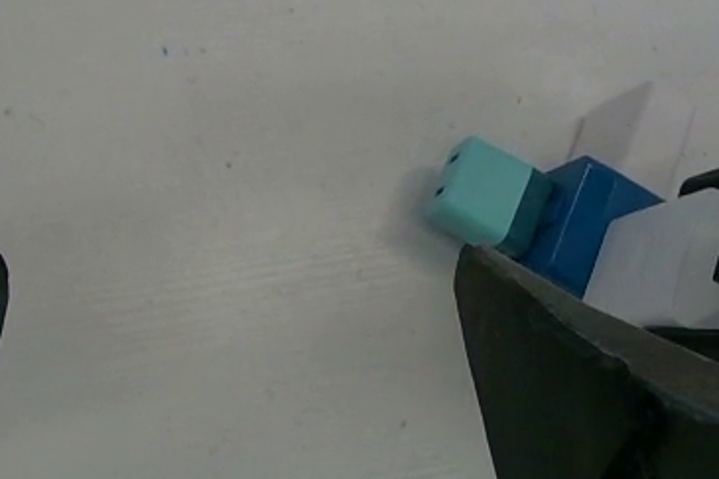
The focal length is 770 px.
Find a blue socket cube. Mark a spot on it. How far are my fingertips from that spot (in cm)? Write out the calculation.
Where the fingertips would meet: pixel (232, 257), depth ≈ 14.8 cm
Blue socket cube: pixel (487, 202), depth ≈ 33.6 cm
Forward = object depth − fingertip depth = 33.6 − 14.8 = 18.8 cm
Right of the fingertips ≈ 10.1 cm
Down from the fingertips ≈ 0.7 cm
Straight-line distance = √(forward² + right² + down²) = √(18.8² + 10.1² + 0.7²) = 21.4 cm
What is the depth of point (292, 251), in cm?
35.0
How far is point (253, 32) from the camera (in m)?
0.38
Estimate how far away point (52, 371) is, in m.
0.31
